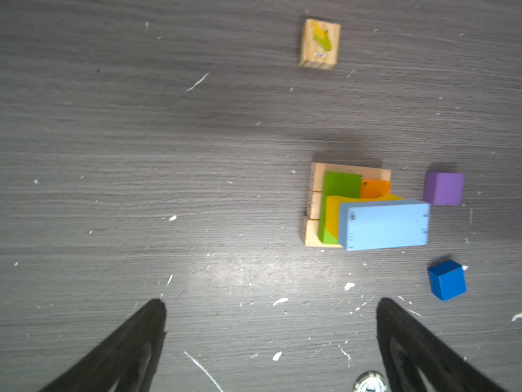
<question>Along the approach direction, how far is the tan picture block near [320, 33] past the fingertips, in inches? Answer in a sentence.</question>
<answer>Along the tool axis, the tan picture block near [320, 33] sits beyond the tool tip by 6.2 in.</answer>
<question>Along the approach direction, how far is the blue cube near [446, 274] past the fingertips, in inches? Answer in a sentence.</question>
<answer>Along the tool axis, the blue cube near [446, 274] sits beyond the tool tip by 4.1 in.</answer>
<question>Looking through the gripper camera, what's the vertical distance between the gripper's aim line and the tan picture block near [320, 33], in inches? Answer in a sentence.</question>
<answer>In the tool frame, the tan picture block near [320, 33]'s up/down displacement from the approach line is 4.5 in up.</answer>
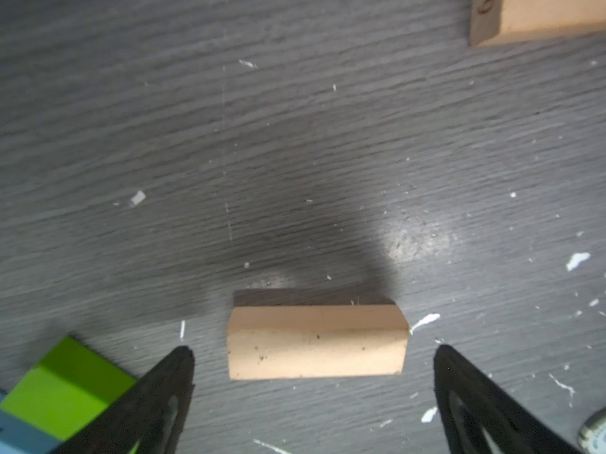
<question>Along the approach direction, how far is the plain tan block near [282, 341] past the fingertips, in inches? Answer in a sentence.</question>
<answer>Along the tool axis, the plain tan block near [282, 341] sits beyond the tool tip by 0.3 in.</answer>
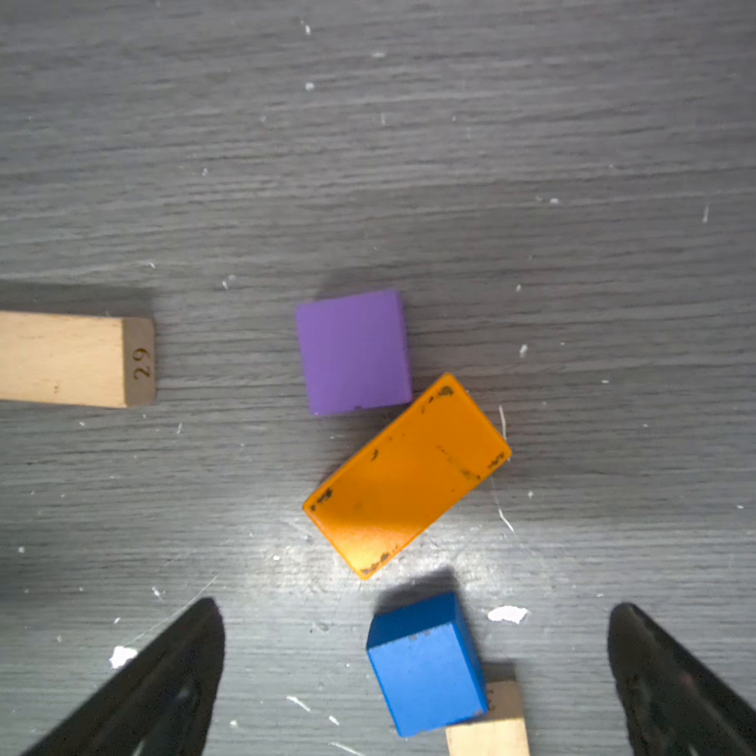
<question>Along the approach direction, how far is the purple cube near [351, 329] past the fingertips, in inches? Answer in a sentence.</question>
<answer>Along the tool axis, the purple cube near [351, 329] sits beyond the tool tip by 2.0 in.</answer>
